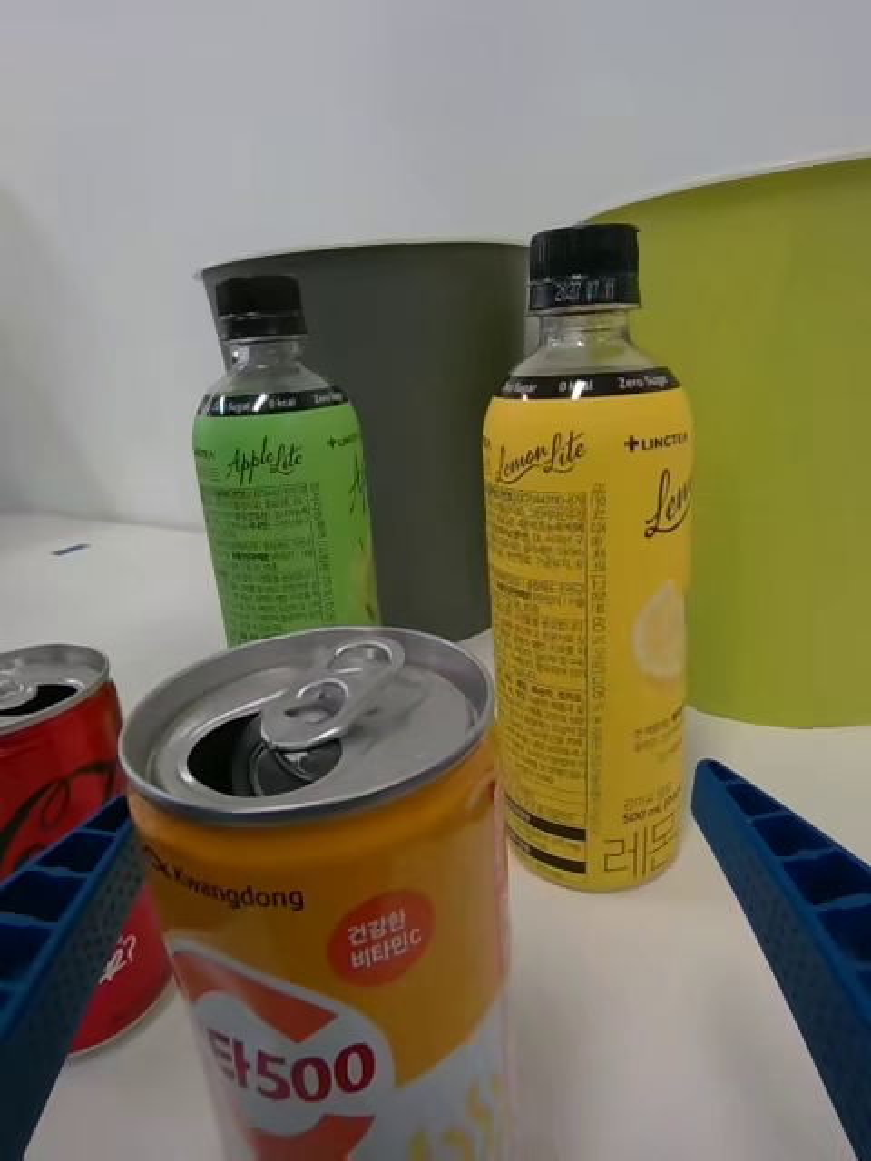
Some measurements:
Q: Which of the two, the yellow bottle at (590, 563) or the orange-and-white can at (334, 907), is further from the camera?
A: the yellow bottle
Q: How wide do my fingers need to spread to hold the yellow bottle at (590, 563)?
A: 0.060 m
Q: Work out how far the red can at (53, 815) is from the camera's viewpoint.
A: 0.175 m
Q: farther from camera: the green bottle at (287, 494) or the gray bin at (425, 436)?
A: the gray bin
